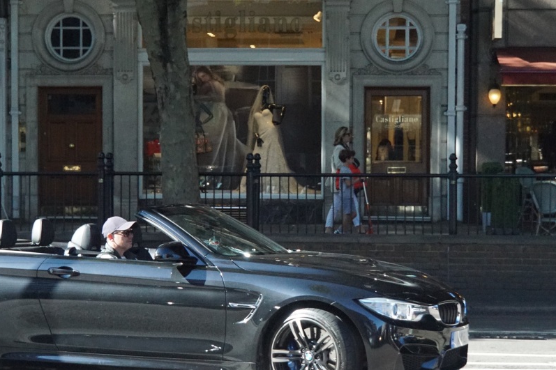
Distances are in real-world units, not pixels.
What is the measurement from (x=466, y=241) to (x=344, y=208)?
1765mm

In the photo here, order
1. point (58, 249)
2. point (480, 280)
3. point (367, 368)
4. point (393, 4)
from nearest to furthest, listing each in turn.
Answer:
point (367, 368), point (58, 249), point (480, 280), point (393, 4)

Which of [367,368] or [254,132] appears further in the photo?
[254,132]

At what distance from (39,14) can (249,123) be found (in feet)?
14.4

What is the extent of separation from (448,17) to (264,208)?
6.65m

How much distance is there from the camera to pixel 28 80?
19993mm

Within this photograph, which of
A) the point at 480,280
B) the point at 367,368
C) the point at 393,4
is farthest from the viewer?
the point at 393,4

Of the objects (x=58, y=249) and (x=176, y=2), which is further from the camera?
(x=176, y=2)

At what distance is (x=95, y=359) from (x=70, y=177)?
7757 mm

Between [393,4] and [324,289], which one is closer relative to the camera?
[324,289]

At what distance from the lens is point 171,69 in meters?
13.8

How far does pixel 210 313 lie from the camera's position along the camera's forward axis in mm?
7559

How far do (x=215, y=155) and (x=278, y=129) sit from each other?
128 cm

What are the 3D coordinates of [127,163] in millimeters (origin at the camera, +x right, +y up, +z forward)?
(-2764, 395, 19751)

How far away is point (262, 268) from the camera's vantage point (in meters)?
7.59

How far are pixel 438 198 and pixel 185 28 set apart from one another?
4139mm

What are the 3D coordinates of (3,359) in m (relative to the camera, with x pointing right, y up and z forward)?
(-2.06, -1.31, 8.02)

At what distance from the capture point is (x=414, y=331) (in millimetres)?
7262

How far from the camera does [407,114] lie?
65.2 ft

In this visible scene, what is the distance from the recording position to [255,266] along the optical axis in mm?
7627

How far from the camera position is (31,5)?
1997 cm

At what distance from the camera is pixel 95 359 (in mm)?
7805

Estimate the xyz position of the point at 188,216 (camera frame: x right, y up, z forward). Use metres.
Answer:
(-0.69, -0.24, 8.37)
